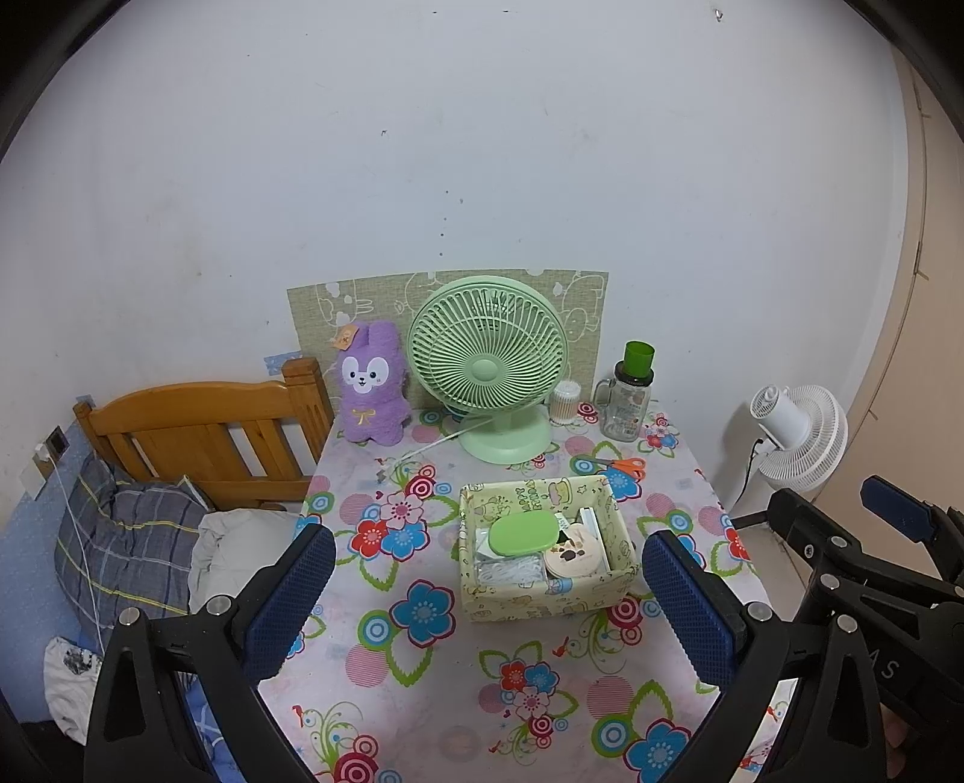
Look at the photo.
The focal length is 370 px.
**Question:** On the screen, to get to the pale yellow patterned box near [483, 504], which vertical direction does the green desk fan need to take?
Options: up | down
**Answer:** down

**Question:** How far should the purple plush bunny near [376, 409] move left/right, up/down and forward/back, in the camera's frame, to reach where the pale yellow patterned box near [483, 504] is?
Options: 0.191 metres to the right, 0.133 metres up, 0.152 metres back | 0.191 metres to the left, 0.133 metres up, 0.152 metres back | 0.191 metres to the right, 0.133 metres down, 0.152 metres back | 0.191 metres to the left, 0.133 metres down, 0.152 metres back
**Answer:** 0.191 metres to the right, 0.133 metres down, 0.152 metres back

